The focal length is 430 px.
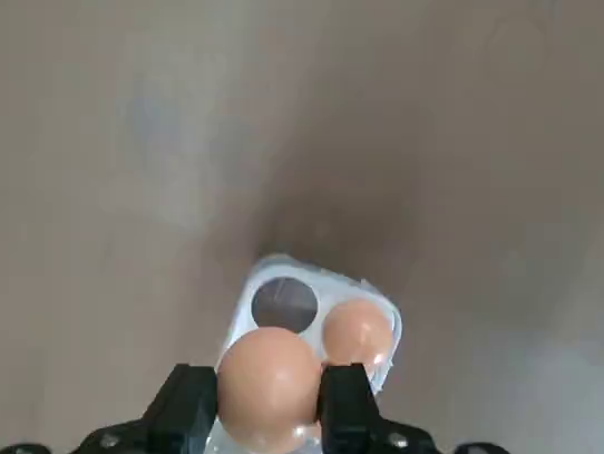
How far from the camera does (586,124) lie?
11.32 inches

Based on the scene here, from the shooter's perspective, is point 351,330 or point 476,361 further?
point 476,361

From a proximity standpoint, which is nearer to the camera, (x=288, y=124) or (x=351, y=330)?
(x=351, y=330)

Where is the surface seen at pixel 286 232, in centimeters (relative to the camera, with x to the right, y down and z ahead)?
(-1.0, 0.4, 28.1)

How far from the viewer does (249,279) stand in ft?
0.891

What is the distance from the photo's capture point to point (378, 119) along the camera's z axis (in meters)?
0.273

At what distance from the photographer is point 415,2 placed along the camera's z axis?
26.3cm

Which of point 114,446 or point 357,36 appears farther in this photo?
point 357,36

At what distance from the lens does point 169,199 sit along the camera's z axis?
0.884 feet

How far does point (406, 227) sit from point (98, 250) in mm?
200

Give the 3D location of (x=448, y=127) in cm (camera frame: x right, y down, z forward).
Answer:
(9.4, -6.3, 27.9)

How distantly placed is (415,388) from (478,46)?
0.774ft

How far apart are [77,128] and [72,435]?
21.0 centimetres

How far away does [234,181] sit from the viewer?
271mm

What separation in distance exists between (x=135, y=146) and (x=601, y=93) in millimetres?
299

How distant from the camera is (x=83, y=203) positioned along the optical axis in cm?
26.4

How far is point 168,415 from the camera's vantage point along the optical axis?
104 millimetres
